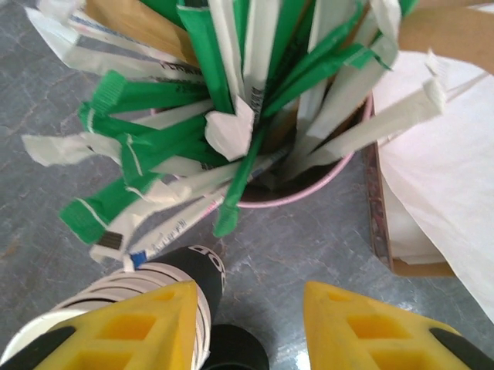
Operator: How far away from the fingertips is the paper located at (228, 131)?
Robot: 5.1 cm
